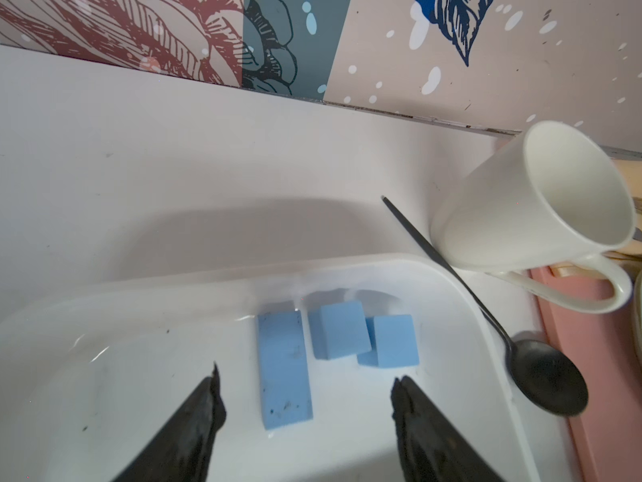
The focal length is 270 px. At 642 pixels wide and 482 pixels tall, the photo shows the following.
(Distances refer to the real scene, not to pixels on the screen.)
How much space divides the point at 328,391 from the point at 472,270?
156 mm

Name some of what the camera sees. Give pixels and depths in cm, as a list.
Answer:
- black spoon (550,380): 22.3 cm
- blue bar (284,371): 16.5 cm

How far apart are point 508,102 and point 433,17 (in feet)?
0.520

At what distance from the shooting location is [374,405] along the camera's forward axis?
0.191 m

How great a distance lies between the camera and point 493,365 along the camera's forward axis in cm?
15.6

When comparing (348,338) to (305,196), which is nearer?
(348,338)

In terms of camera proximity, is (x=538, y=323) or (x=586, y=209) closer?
(x=586, y=209)

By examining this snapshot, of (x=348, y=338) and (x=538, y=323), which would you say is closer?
(x=348, y=338)

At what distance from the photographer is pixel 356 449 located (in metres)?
0.179

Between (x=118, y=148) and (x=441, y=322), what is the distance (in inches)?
10.21

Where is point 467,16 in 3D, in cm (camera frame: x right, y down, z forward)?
(13.1, -18.9, 24.7)

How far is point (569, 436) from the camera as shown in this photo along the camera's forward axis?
23.2 centimetres

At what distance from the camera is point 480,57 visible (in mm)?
283

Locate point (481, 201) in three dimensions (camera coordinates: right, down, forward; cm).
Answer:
(10.8, -2.5, 19.1)

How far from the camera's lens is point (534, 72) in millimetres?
306

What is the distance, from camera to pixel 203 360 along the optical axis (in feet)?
0.546

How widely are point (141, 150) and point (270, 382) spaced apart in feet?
0.607

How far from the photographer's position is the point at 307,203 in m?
0.228
